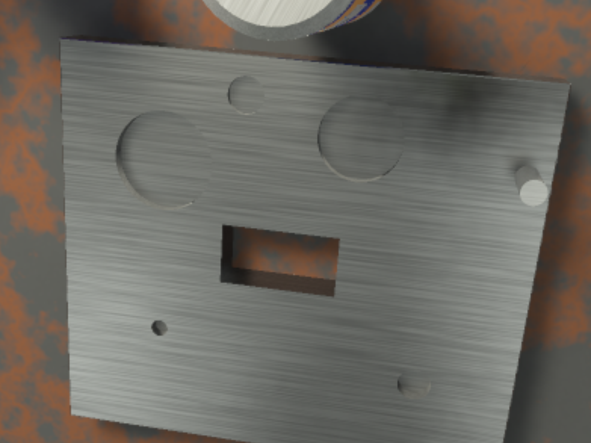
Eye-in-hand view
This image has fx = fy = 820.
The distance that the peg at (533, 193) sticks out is 3 cm.
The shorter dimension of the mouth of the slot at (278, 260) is 3 cm.
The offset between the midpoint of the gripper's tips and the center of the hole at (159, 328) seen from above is 11 cm.
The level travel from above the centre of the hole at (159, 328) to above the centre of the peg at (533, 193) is 18 cm.
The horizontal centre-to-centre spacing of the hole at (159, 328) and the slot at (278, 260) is 7 cm.
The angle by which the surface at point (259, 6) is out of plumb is 90 deg.
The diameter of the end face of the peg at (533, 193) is 1 cm.
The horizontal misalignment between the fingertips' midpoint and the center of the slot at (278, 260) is 5 cm.
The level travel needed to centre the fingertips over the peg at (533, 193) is 7 cm.
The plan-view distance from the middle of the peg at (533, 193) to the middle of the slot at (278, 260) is 11 cm.
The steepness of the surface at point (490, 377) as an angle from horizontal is 0 deg.
